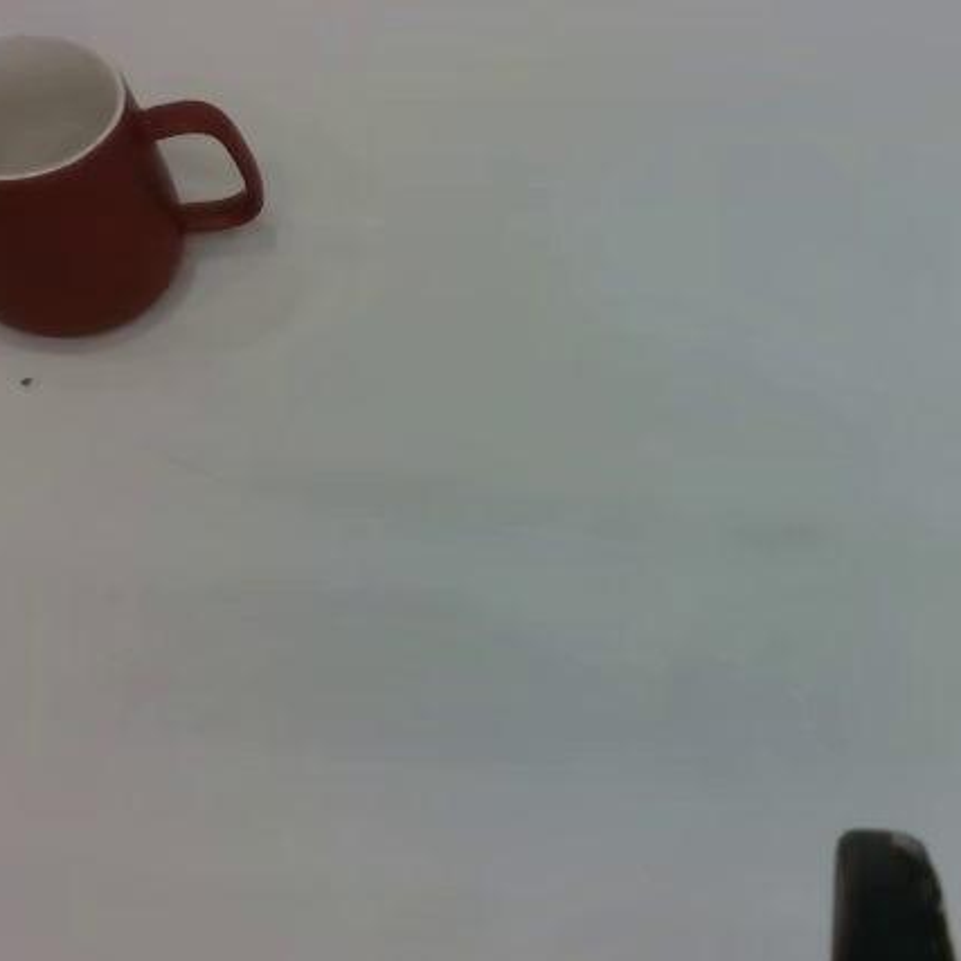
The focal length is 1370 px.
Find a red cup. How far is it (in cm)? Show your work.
Location: (66, 203)
Edges: (109, 64), (109, 329)
Size in the image = 329 - 64 = 265 px
Actual size ~ 10.1 cm
Distance from the camera = focal length * actual size / size in the image = 1370 * 10.1 / 265 = 52.2 cm
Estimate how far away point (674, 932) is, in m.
0.46
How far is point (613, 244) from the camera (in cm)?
60.5
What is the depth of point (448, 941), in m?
0.45
